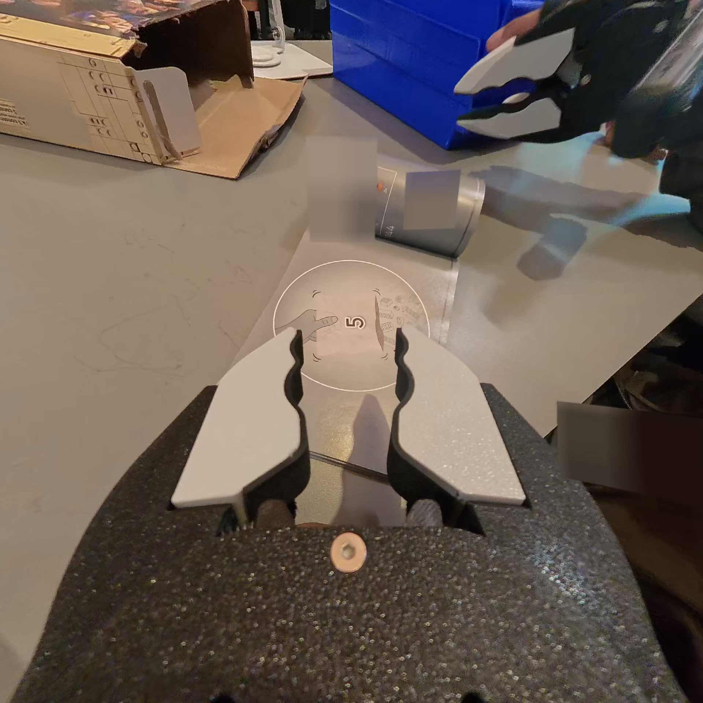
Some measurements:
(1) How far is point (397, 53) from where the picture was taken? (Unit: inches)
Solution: 14.5 inches.
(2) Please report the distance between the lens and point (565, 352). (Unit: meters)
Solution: 0.217 meters.
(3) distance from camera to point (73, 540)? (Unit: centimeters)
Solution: 12.7 centimeters.
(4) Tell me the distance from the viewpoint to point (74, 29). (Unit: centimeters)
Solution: 23.6 centimeters.
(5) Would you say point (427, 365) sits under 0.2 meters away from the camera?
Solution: Yes.
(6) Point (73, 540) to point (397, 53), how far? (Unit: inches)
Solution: 21.4 inches.
